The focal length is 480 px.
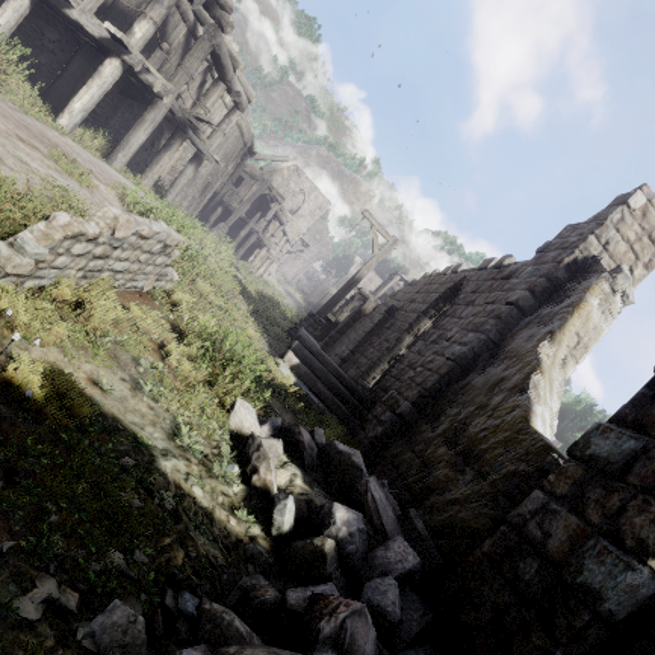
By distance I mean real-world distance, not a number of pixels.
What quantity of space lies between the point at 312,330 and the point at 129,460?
1241cm

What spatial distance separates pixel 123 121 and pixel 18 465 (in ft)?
56.6

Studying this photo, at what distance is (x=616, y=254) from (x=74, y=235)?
8519 millimetres

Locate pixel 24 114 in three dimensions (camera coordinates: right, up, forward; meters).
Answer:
(-5.43, 3.77, 9.01)

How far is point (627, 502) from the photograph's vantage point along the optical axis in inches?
138

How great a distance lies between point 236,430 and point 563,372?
5213 mm

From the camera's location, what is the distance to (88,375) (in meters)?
3.96

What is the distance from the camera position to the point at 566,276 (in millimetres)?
8636

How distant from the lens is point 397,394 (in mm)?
9563

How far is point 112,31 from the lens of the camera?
36.2ft

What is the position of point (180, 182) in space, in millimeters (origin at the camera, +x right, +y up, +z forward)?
(-5510, 5339, 18644)

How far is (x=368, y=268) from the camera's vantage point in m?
15.9

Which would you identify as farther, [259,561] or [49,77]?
[49,77]

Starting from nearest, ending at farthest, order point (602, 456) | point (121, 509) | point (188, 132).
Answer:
point (121, 509), point (602, 456), point (188, 132)

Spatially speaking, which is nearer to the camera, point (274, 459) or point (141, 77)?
point (274, 459)

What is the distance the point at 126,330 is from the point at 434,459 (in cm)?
451

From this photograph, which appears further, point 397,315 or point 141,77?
point 397,315

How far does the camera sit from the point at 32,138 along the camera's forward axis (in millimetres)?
8007

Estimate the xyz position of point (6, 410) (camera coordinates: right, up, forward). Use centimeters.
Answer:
(-198, -52, 295)

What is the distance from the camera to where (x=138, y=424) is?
13.0ft

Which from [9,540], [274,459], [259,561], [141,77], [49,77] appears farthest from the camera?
[49,77]

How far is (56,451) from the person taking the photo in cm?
294

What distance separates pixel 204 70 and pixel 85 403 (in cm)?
1923
